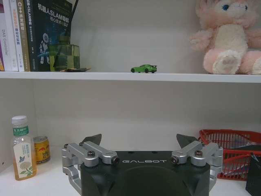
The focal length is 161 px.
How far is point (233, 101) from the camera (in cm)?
64.1
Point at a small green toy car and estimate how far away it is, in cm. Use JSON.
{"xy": [143, 69], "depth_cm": 46.4}
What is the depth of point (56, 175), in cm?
54.2
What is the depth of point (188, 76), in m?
0.40
